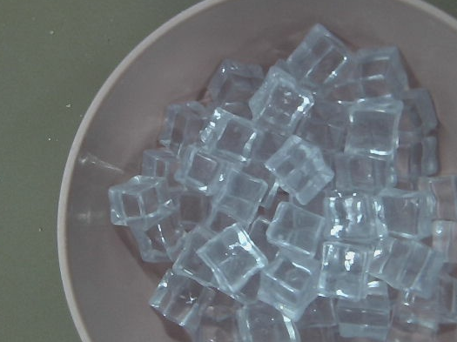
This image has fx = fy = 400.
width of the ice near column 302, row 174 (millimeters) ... 27
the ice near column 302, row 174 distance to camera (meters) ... 0.19
